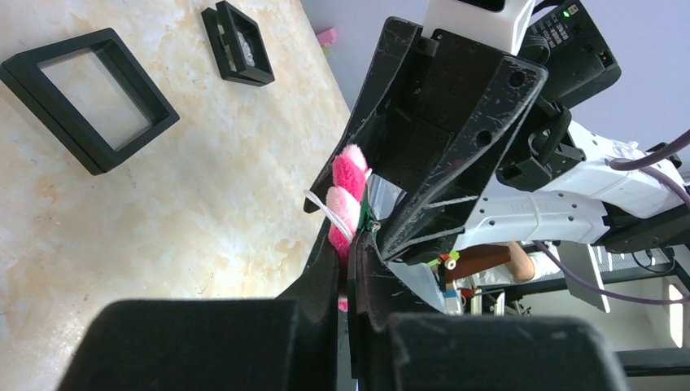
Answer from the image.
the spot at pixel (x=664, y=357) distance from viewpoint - 130 inches
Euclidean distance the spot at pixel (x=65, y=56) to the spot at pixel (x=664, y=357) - 185 inches
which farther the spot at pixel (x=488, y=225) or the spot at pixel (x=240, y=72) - the spot at pixel (x=488, y=225)
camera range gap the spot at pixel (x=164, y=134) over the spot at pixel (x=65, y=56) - 3 inches
